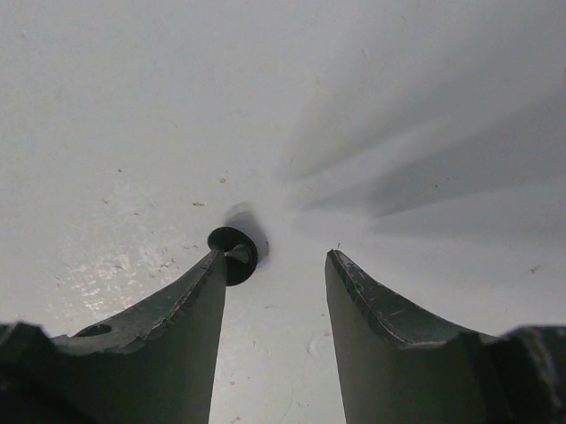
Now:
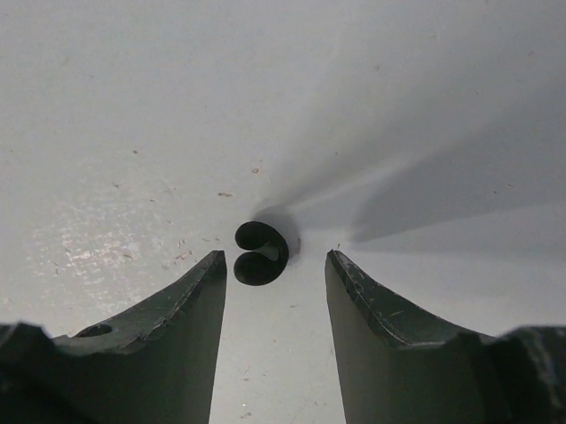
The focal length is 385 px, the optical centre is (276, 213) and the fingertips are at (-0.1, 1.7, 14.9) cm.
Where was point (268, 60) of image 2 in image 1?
[227, 81]
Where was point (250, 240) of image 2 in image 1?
[221, 245]
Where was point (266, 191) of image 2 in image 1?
[233, 198]
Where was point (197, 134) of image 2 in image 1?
[171, 151]
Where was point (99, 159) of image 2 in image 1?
[90, 179]
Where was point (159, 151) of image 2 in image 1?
[140, 169]
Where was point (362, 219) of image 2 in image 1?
[325, 219]
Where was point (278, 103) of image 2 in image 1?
[238, 119]
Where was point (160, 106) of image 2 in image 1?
[139, 128]
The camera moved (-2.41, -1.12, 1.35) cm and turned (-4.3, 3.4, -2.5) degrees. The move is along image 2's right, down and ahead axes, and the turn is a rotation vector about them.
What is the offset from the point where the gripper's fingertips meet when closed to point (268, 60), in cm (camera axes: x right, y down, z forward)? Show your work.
In image 1: (227, 81)
Lens distortion: small
Corrected for the turn = (227, 81) rotated by (4.3, -3.4, 2.5) degrees = (208, 44)
Shift in x = 208 − 268 = -60 px
Pixels from centre = 208 − 276 = -68 px
Depth = (focal length × move right − pixels from centre × move ahead) ÷ shift = (385 × (-2.41) − (-68) × 1.35) ÷ (-60) = (-927.85 − (-91.8)) ÷ (-60) = -836.05 ÷ (-60) = 13.9 cm
Right of the camera = (x − centre x) × depth ÷ focal length = (268 − 276) × 13.9 ÷ 385 = -0.3 cm
Down from the camera = (y − centre y) × depth ÷ focal length = (60 − 213) × 13.9 ÷ 385 = -5.5 cm
Offset = (right, down, depth) − fingertips = (-0.3, -5.5, 13.9) − (-0.1, 1.7, 14.9) = (-0.2, -7.2, -1.0) cm
Would the fingertips close on that exact spot? no
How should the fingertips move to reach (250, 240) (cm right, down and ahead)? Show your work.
In image 1: (221, 245)
Lens distortion: small
Corrected for the turn = (221, 245) rotated by (4.3, -3.4, 2.5) degrees = (197, 213)
Shift in x = 197 − 250 = -53 px
Pixels from centre = 197 − 276 = -79 px
Depth = (focal length × move right − pixels from centre × move ahead) ÷ shift = (385 × (-2.41) − (-79) × 1.35) ÷ (-53) = (-927.85 − (-106.65)) ÷ (-53) = -821.2 ÷ (-53) = 15.5 cm
Right of the camera = (x − centre x) × depth ÷ focal length = (250 − 276) × 15.5 ÷ 385 = -1.0 cm
Down from the camera = (y − centre y) × depth ÷ focal length = (240 − 213) × 15.5 ÷ 385 = 1.1 cm
Offset = (right, down, depth) − fingertips = (-1.0, 1.1, 15.5) − (-0.1, 1.7, 14.9) = (-0.9, -0.6, 0.6) cm
Would the fingertips close on that exact spot? maybe
